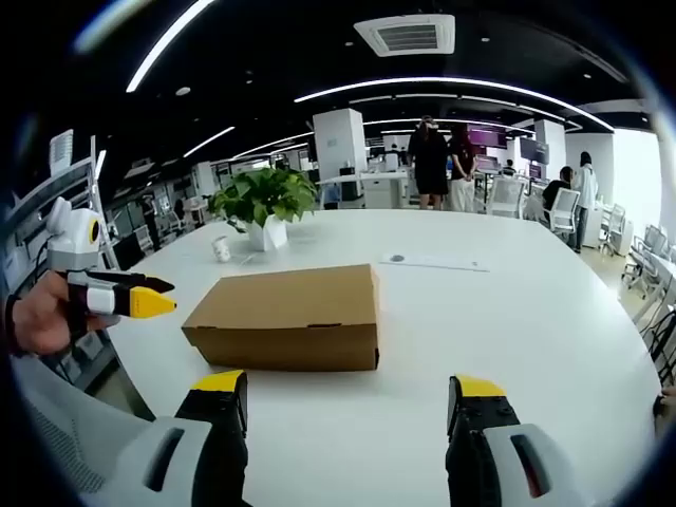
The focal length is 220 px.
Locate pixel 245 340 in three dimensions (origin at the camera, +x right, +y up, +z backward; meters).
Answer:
(-0.138, -0.094, -0.272)

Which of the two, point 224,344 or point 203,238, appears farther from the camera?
point 203,238

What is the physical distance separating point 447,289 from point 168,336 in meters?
0.63

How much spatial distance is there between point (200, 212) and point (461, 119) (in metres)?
7.03

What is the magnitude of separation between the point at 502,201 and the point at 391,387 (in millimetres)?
2586

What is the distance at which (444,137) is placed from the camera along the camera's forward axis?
2211mm

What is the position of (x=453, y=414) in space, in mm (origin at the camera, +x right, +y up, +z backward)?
(48, -64, -76)

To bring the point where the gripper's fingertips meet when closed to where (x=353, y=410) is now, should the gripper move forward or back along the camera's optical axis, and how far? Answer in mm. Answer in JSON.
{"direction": "forward", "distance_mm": 109}

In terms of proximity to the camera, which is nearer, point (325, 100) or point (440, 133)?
point (440, 133)

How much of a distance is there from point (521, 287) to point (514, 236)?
15.70 inches

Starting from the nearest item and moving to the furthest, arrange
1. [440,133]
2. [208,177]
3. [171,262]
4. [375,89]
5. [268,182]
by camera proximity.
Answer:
[268,182], [171,262], [440,133], [375,89], [208,177]

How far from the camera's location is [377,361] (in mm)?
285

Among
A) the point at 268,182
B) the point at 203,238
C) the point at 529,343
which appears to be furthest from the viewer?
the point at 203,238

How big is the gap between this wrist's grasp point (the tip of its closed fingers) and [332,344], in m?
0.15

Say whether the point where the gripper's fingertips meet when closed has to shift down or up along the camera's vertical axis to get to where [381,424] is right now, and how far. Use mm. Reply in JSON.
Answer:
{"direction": "down", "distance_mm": 121}

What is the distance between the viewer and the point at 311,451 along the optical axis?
0.19 m

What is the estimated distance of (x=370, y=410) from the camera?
0.765 feet

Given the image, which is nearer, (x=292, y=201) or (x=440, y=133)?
(x=292, y=201)

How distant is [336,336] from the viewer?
0.26 m

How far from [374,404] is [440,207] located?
288.0cm

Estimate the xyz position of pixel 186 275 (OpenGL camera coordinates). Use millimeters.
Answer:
(-592, -12, -671)

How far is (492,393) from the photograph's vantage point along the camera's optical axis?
7.5cm

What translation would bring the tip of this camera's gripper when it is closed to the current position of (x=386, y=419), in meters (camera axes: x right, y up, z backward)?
(0.035, -0.118, -0.090)

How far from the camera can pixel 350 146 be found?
4.68 metres

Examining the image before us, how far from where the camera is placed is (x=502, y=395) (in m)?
0.07

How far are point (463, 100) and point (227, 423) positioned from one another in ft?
20.30

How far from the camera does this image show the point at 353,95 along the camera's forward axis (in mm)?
3783
